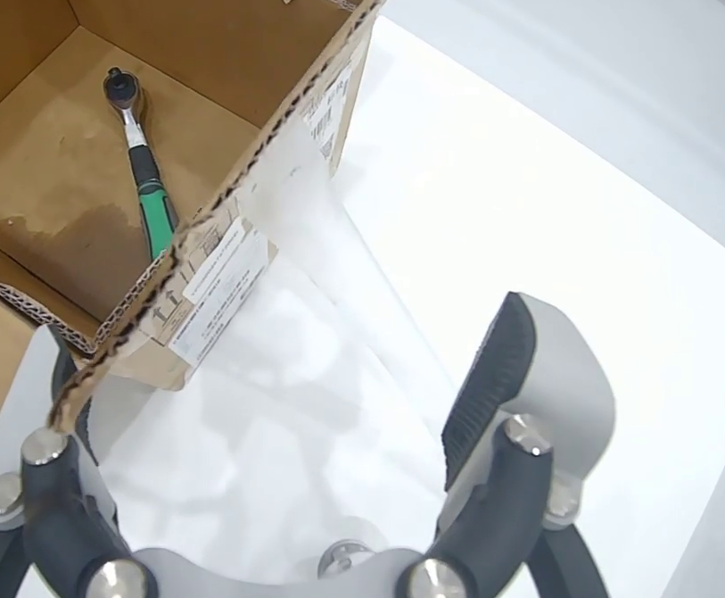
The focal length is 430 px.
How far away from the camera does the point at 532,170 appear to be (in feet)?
1.354

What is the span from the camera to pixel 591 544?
0.337 m

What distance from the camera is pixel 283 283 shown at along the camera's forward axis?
13.53 inches

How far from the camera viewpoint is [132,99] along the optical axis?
32.5cm

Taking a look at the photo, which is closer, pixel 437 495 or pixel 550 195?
pixel 437 495

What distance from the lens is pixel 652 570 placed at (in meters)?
0.341

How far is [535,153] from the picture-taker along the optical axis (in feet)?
1.371

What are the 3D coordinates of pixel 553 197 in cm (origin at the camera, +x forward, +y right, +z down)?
(40.8, 17.2, -8.7)

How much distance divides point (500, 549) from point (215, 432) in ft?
0.919

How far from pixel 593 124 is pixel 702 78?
0.485 m

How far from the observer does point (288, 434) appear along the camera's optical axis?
318 millimetres

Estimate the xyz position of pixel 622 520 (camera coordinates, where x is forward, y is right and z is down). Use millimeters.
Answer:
(346, 194, 168)

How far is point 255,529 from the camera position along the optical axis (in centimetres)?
29.9

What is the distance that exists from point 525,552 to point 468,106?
0.419 metres

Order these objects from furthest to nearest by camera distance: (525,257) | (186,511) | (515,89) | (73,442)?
(515,89) > (525,257) > (186,511) > (73,442)

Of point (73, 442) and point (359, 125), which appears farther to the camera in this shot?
point (359, 125)

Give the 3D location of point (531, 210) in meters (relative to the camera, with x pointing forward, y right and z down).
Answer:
(0.401, 0.150, -0.074)

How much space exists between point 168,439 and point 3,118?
12.86 inches

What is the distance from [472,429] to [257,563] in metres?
0.275

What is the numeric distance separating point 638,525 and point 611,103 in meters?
1.308

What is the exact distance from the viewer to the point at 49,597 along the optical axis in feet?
0.868

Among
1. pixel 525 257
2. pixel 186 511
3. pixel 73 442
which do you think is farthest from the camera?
pixel 525 257

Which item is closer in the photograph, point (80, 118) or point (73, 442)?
point (73, 442)
